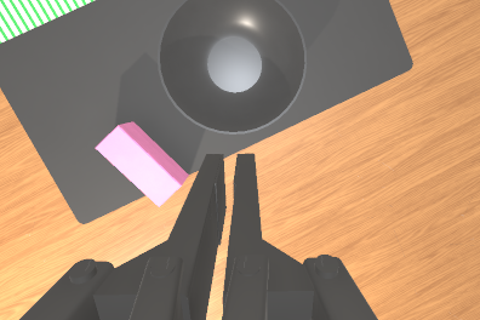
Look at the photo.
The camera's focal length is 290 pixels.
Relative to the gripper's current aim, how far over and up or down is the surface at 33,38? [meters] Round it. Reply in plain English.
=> 0.29 m left and 0.03 m up to line up with the surface at 33,38.
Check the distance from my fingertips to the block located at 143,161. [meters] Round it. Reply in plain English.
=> approx 0.30 m
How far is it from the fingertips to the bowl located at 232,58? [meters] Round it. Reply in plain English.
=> Something like 0.32 m.
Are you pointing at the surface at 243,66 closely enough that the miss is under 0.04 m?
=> yep
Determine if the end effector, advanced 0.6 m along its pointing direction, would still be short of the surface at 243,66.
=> nope
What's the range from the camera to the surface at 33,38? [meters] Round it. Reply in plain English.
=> Close to 0.40 m.
